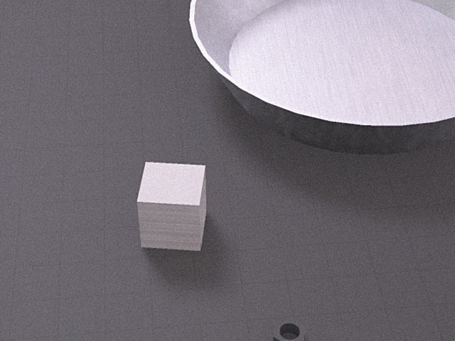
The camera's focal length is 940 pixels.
Q: Judging by depth only, is the spot at pixel (420, 140) nearer to the viewer than the spot at pixel (107, 327)? Answer yes or no.
A: No.
Q: What distance separates the nut at pixel (289, 328) from the camera?
A: 0.497 metres.
Q: Which is at a greater distance from the camera, the block at pixel (172, 206) or the spot at pixel (259, 79)?
A: The spot at pixel (259, 79).
Q: Depth estimate for the spot at pixel (12, 261), please.
A: 0.537 metres.
Q: Now find how far the spot at pixel (12, 261) is from the block at pixel (172, 206).
A: 0.100 metres.
Q: the spot at pixel (306, 133) further than 1.2 metres from cam
Answer yes or no.
A: No.
Q: Let me check the distance from the spot at pixel (420, 140) to the nut at pixel (289, 328).
A: 0.163 metres.
Q: Need depth of the spot at pixel (426, 168) from the camera.
A: 0.594 metres.
